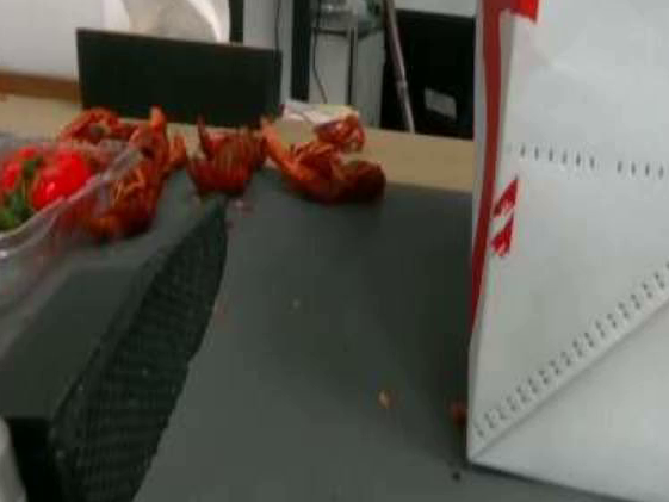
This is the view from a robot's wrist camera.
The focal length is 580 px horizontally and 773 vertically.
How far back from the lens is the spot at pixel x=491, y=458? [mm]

216 millimeters

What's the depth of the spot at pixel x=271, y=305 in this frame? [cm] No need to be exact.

34 centimeters

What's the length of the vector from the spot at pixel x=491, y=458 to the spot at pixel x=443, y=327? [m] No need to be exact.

0.11 meters

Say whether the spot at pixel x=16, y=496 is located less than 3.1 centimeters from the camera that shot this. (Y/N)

N

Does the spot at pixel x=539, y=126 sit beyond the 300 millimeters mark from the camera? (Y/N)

N

